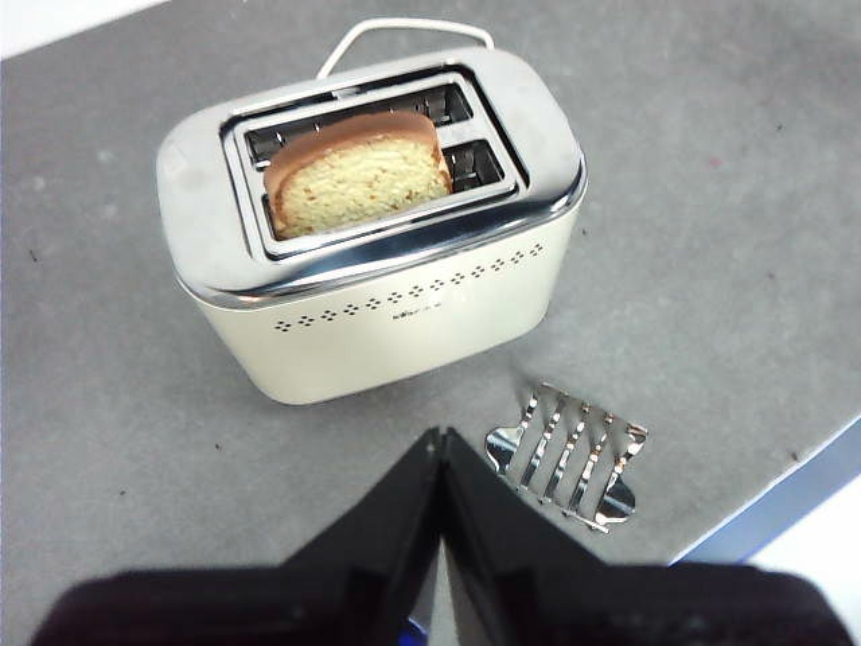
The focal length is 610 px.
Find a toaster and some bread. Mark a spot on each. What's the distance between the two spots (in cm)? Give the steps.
Toaster: pixel (327, 315), depth ≈ 34.8 cm
Bread: pixel (369, 167), depth ≈ 32.3 cm
Offset in the image plane ≈ 8.3 cm
Depth offset = 34.8 − 32.3 = 2.5 cm
Straight-line distance = √(offset in the image plane² + depth offset²) = √(8.3² + 2.5²) = 8.7 cm
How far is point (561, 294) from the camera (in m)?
0.528
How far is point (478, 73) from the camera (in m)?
0.389
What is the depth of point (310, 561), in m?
0.079
